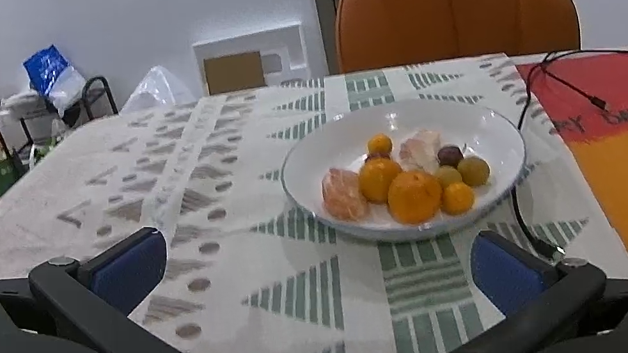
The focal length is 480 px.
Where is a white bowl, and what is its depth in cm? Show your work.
Position in the image: (474, 127)
Endpoints: (287, 194), (524, 147)
Size in the image = sqrt((524 - 287)^2 + (194 - 147)^2) = 242 px
Real size ≈ 19.8 cm
Distance from the camera = focal length * real size / size in the image = 480 * 19.8 / 242 = 39.3 cm
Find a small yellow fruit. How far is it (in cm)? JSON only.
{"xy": [456, 199], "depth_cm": 34.6}
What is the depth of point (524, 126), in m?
0.439
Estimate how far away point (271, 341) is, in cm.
28.3
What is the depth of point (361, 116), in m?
0.480
